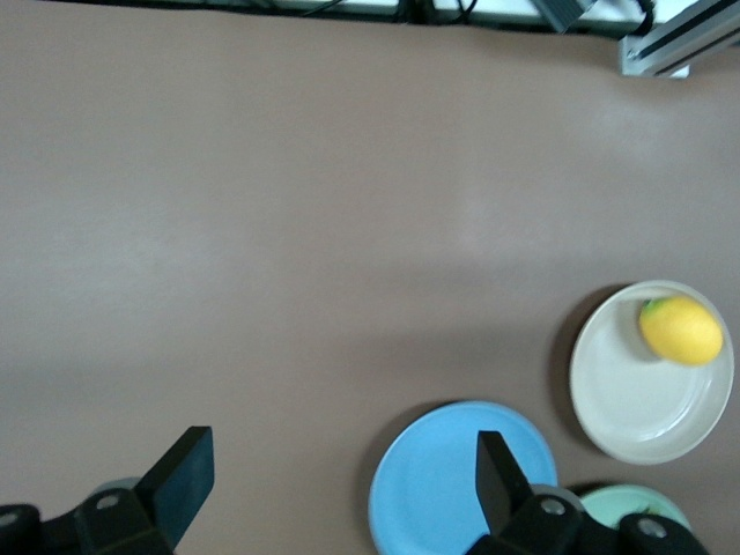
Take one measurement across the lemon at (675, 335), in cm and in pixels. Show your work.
Physical size ≈ 6.4 cm
Edges: (658, 354), (703, 305)
Apparent size = sqrt((703 - 658)^2 + (354 - 305)^2) = 67 px
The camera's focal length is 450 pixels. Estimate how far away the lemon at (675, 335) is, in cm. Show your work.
Depth = focal length * physical size / apparent size = 450 * 6.4 / 67 = 43.0 cm
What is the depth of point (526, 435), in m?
0.47
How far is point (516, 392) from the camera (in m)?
0.48
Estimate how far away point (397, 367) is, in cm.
46.5
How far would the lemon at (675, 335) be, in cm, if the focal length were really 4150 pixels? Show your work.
Depth = focal length * physical size / apparent size = 4150 * 6.4 / 67 = 396.4 cm
